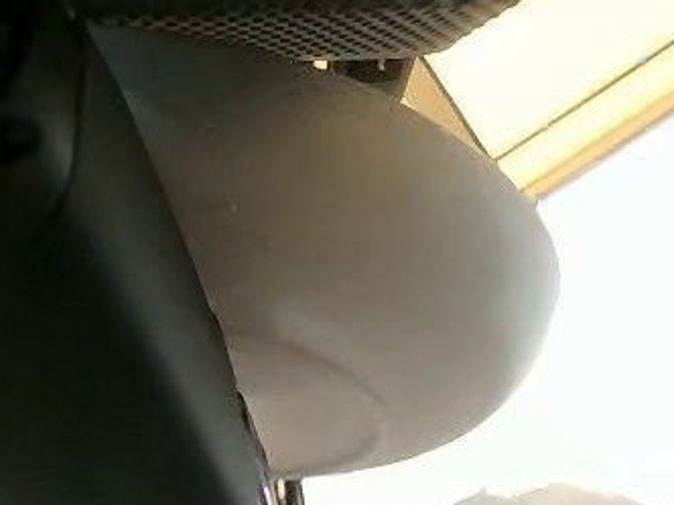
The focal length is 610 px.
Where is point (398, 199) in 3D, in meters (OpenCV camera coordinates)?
(0.011, -0.009, 0.117)

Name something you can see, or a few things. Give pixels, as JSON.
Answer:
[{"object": "plate", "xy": [386, 270]}]

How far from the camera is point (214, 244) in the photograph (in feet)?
0.33

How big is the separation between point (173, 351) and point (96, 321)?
10 mm

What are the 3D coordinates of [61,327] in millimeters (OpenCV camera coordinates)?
(-28, 7, 58)

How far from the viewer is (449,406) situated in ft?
0.44

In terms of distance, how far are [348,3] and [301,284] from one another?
0.05 metres

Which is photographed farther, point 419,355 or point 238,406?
point 419,355

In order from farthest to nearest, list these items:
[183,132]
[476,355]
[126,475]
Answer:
1. [476,355]
2. [183,132]
3. [126,475]

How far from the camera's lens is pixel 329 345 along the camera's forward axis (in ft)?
0.37

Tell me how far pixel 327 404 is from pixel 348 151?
5.2 centimetres

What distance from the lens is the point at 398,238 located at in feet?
0.39

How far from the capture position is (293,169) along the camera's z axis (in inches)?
4.05

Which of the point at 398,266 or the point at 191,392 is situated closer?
the point at 191,392

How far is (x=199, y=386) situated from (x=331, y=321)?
0.148 feet

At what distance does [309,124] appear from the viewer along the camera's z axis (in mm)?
103

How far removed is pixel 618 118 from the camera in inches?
36.22

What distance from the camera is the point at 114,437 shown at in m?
0.07
